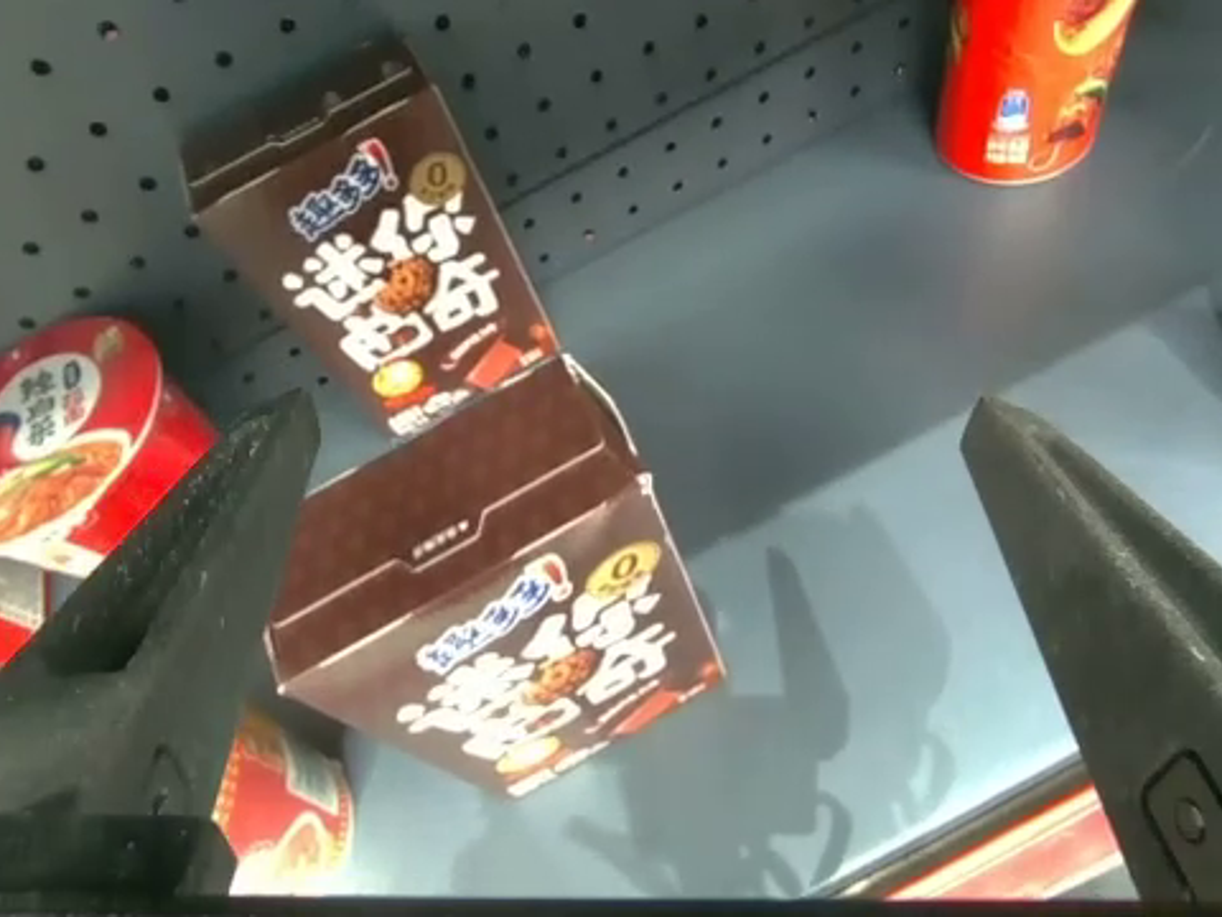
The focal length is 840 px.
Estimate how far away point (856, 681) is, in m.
0.29
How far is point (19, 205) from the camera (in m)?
0.29
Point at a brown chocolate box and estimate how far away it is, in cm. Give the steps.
Location: (487, 622)
Endpoints: (310, 704), (657, 511)
Size in pixels = √((657 - 310)² + (704 - 511)²) = 397 px
Actual size ≈ 8.6 cm
Distance = focal length × actual size / size in pixels = 840 × 8.6 / 397 = 18.2 cm
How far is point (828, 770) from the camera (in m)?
0.28
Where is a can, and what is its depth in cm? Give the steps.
Location: (1029, 47)
Endpoints: (949, 76), (1105, 98)
Size in pixels = √((1105 - 949)² + (98 - 76)²) = 158 px
Actual size ≈ 6.2 cm
Distance = focal length × actual size / size in pixels = 840 × 6.2 / 158 = 33.0 cm
